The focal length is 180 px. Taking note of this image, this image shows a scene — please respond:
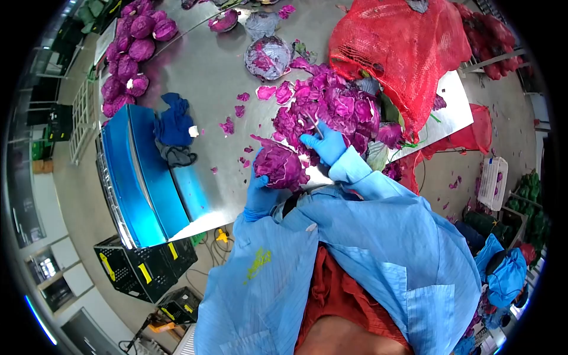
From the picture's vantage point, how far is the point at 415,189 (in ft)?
2.007

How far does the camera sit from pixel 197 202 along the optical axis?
601 mm

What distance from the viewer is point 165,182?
1.776 ft

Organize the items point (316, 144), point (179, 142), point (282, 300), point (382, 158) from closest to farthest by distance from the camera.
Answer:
point (282, 300), point (316, 144), point (382, 158), point (179, 142)

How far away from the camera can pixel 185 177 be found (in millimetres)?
589

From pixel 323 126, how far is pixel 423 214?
0.289m

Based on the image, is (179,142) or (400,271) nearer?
(400,271)

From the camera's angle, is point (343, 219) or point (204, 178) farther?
point (204, 178)

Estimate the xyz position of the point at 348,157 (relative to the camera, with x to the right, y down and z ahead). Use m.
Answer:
(0.149, -0.045, 0.362)

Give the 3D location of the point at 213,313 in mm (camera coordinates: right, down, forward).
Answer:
(-87, 184, 188)

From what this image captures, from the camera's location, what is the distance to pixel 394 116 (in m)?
0.429

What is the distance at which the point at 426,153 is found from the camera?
99.8cm

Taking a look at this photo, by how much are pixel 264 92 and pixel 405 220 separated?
0.503 m

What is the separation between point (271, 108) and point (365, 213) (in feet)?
1.344

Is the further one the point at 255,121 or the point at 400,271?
the point at 255,121

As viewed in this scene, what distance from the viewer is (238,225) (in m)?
0.424

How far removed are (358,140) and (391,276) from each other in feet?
1.385

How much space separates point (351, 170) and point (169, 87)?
2.306ft

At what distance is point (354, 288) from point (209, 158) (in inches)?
21.75

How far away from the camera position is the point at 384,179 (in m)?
0.362

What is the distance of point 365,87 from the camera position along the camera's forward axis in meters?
0.455

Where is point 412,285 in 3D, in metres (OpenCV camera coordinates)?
(0.149, 0.117, 0.132)

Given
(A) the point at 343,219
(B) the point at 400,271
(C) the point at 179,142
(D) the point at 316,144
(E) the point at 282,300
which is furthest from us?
(C) the point at 179,142
